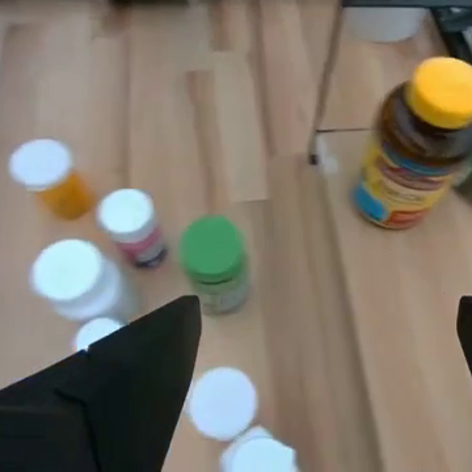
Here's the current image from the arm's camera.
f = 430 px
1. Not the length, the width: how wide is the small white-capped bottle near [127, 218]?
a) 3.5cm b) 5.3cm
a) 3.5cm
